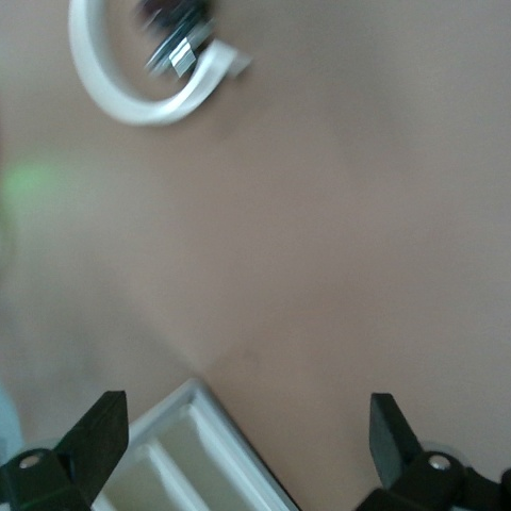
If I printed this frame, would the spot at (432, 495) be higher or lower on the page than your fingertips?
Lower.
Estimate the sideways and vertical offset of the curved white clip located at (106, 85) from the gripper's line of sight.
5.9in left; 8.2in up.
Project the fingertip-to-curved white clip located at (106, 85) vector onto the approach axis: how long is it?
9.6in.
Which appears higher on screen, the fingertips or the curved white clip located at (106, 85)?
The curved white clip located at (106, 85).
